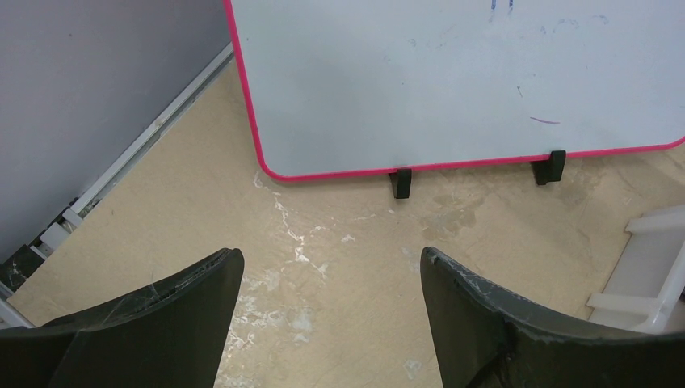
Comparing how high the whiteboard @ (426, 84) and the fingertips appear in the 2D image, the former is higher.
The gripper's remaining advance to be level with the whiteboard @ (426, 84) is 18.4cm.
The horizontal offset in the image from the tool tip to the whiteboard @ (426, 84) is 7.4cm right.
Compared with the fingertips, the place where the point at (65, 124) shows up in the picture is higher.
